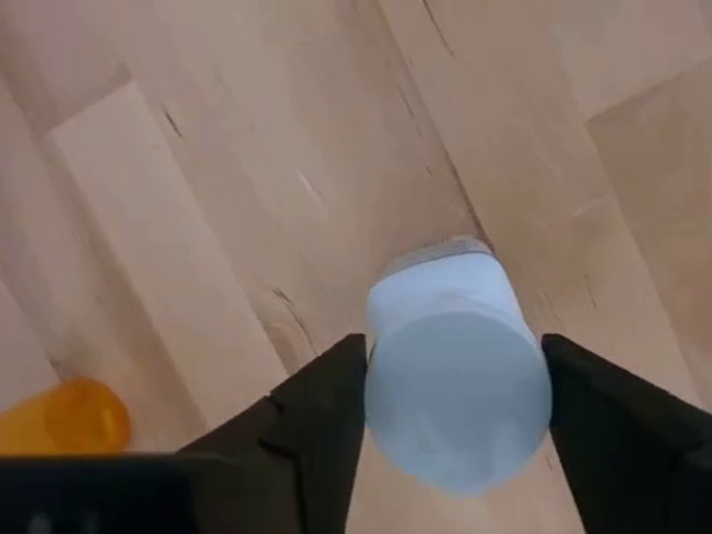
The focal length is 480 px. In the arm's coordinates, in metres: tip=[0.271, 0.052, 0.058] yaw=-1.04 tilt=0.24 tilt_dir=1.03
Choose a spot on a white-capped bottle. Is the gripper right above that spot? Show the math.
White-capped bottle: at (459, 389)
Where the gripper would land: (459, 351)
Error right in the picture ≈ 0.000 m
Error up in the picture ≈ -0.004 m
Picture right, in the arm's axes = (cos(yaw), sin(yaw)) = (cos(-1.04), sin(-1.04)) = (0.506, -0.862)
Picture up, in the arm's axes = (-sin(yaw), cos(yaw)) = (0.862, 0.506)
Move = error right × picture right + error up × picture up = 0.000 × (0.506, -0.862) + (-0.004) × (0.862, 0.506) = (-0.003, -0.002) m
New position = tip + move = (0.271, 0.052) + (-0.003, -0.002) = (0.268, 0.050) m
Length of the move = √((-0.003)² + (-0.002)²) = 0.004 m
Lined up (within 0.02 m)? 0.004 < 0.02, so yes
